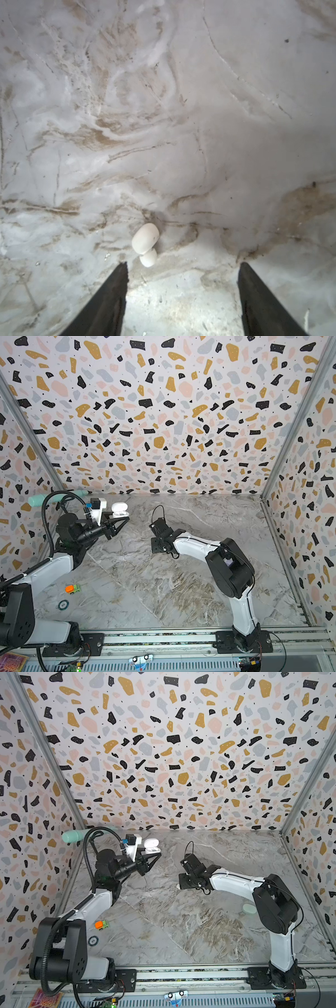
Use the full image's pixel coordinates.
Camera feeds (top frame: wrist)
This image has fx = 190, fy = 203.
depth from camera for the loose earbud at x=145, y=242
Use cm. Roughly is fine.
14
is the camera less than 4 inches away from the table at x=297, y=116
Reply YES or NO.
NO
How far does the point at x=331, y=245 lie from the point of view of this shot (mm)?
114
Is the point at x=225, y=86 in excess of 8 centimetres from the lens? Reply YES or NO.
YES
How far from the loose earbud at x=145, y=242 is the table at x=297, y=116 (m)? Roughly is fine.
0.14
